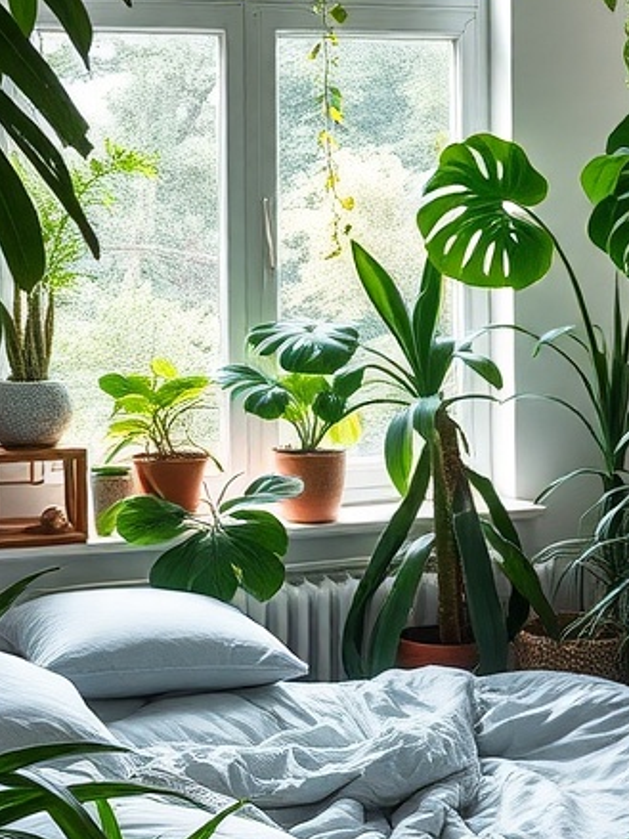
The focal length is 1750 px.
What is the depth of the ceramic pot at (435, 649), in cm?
423.0
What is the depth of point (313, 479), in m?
4.436
